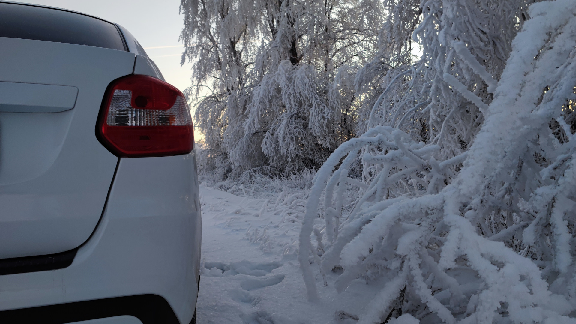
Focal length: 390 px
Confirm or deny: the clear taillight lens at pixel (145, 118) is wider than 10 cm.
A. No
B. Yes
B
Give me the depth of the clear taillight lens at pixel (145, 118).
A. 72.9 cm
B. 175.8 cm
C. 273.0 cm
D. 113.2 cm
D
